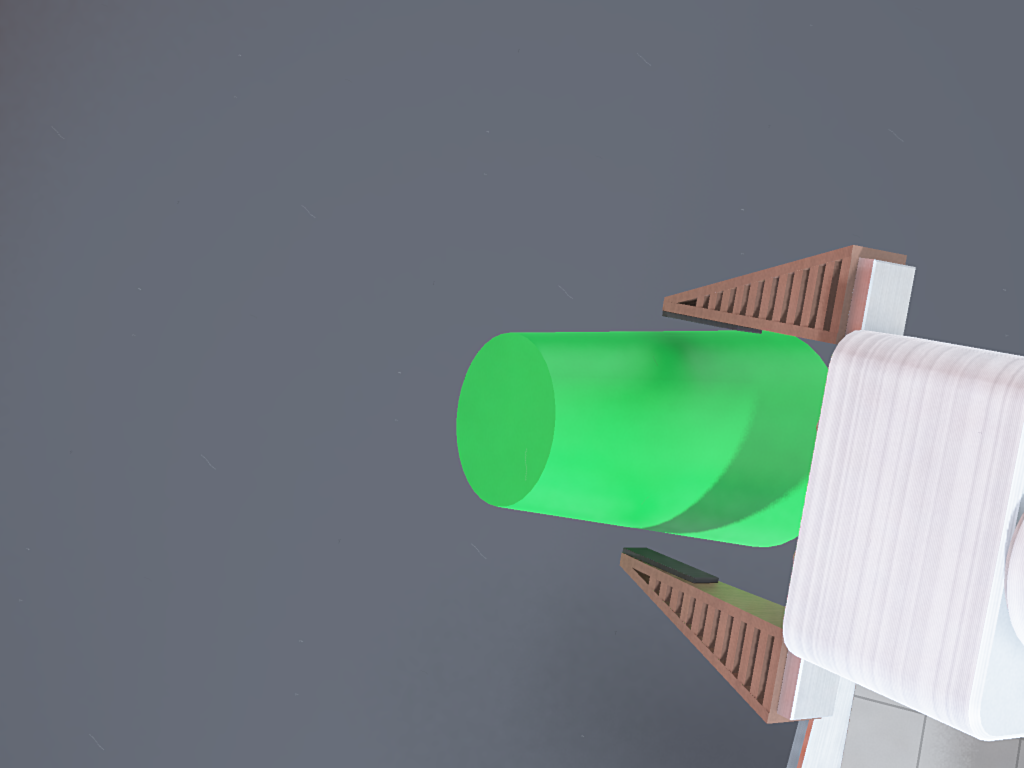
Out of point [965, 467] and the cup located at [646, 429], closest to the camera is point [965, 467].
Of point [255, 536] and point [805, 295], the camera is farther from point [255, 536].
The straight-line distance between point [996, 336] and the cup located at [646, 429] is 1.19m.
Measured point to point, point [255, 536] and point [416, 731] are 0.26m apart.
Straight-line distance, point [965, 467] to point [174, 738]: 1.17m.
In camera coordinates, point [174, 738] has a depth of 1.35m.
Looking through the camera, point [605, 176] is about 1.52m away.
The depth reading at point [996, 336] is 1.47m.
